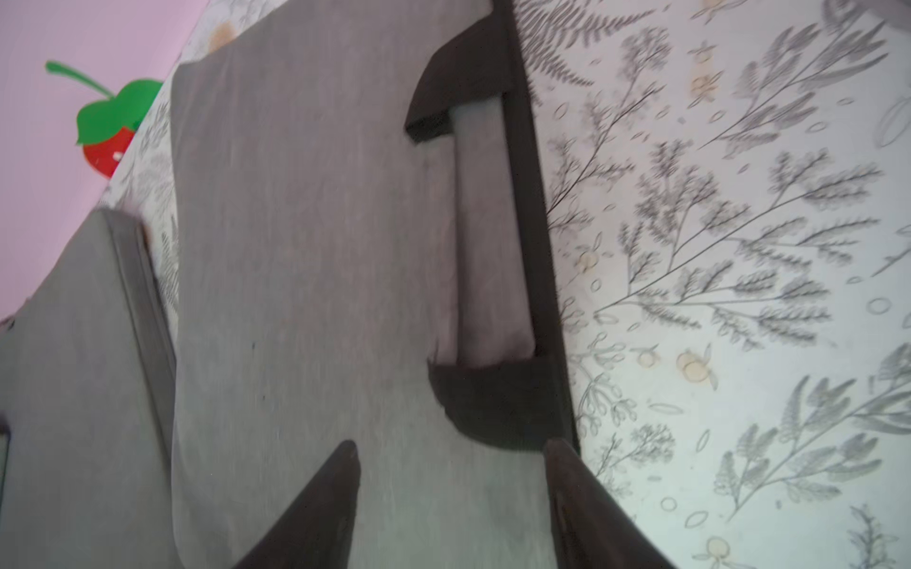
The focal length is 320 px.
For the laptop bag at (304,247), give the up-or-down offset from the gripper's boresight in the wrist image. A rough figure will do. Spell it out. Up seventeen millimetres
The laptop bag at (304,247): left or right of the hand? Left
After going 50 millimetres forward, am I still short of the laptop bag at (304,247)? (Y/N) Y
